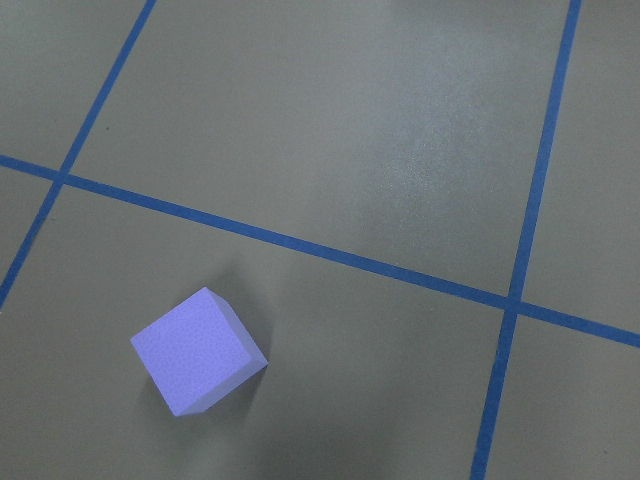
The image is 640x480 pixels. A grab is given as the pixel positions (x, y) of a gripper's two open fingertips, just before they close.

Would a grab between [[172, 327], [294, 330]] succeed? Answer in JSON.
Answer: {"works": false, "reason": "finger_hits_object"}

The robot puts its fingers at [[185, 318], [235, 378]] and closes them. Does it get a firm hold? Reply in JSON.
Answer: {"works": false, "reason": "too_narrow"}

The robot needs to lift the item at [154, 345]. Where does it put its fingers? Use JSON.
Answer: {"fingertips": [[179, 297], [228, 412]]}

